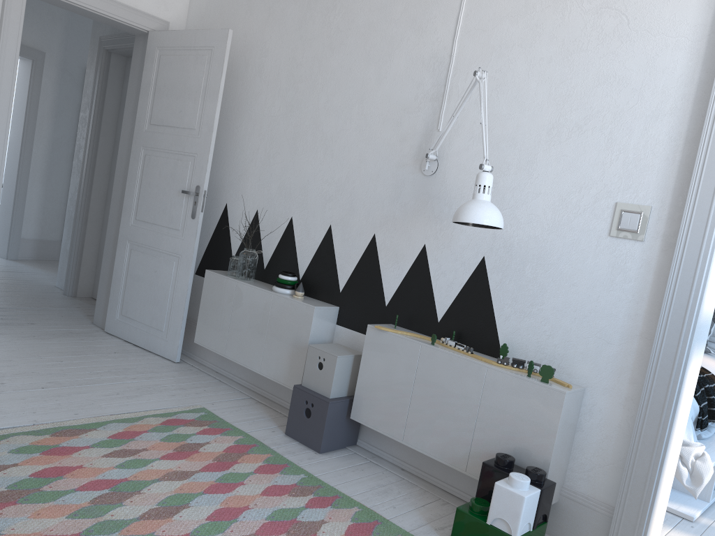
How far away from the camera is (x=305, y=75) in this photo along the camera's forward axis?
3.50m

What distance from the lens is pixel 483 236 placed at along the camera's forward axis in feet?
8.81

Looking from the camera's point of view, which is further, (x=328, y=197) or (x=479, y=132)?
(x=328, y=197)

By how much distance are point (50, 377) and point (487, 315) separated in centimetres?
224

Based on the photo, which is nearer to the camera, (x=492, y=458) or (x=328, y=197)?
(x=492, y=458)

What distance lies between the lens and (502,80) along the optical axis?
2666 mm

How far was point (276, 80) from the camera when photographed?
3.66 m

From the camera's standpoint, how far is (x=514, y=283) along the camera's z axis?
258cm

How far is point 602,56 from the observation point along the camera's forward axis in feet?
7.82

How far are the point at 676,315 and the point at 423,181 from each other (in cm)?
126

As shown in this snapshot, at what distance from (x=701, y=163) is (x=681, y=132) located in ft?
0.51

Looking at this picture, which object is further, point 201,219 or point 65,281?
point 65,281

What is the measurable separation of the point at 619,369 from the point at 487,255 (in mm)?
711

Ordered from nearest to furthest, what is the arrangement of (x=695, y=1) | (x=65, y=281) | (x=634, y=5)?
(x=695, y=1), (x=634, y=5), (x=65, y=281)

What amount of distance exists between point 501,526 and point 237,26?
3307mm

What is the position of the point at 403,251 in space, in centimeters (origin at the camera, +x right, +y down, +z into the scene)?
(22, -10, 297)

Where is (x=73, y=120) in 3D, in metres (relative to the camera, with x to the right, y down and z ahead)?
(-3.14, -1.69, 6.84)

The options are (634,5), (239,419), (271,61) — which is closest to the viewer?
(634,5)

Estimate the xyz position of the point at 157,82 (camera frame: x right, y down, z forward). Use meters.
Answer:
(-1.31, -1.25, 4.05)

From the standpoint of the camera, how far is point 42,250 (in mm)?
6809

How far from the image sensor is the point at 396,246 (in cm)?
300

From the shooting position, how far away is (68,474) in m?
2.23

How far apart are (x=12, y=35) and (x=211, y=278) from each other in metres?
1.79
